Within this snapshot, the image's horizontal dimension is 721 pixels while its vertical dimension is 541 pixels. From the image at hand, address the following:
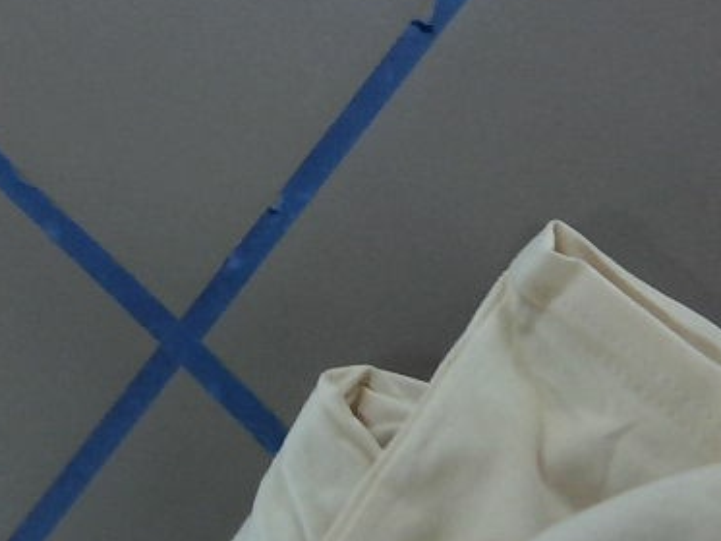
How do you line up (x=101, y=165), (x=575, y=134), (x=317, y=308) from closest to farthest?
(x=575, y=134) < (x=317, y=308) < (x=101, y=165)

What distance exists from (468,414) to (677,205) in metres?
0.085

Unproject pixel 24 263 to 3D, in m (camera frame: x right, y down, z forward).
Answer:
(-0.121, -0.003, 0.323)

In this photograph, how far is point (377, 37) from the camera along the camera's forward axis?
0.287 meters

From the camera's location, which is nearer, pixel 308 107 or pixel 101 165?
pixel 308 107

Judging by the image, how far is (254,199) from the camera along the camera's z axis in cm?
29.7

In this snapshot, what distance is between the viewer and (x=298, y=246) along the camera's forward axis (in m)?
0.290

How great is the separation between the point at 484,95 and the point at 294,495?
135 millimetres

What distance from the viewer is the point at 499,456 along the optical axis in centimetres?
25.5

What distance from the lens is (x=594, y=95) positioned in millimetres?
264

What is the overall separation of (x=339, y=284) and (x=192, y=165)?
0.069m

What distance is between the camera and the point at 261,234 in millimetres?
296

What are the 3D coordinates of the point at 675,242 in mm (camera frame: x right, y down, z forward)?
(91, -8, 256)

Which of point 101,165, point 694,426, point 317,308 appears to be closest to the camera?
point 694,426

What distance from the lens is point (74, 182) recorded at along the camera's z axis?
1.047 ft

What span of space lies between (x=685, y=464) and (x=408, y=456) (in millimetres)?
76

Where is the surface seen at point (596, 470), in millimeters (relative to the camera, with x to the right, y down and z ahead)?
(65, 55, 249)

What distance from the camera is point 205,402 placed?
0.298m

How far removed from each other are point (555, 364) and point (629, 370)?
20 mm

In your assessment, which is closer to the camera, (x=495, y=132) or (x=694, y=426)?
(x=694, y=426)

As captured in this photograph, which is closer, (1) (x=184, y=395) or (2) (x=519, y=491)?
(2) (x=519, y=491)

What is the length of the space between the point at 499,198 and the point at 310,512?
110mm

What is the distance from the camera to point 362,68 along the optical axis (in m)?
0.288
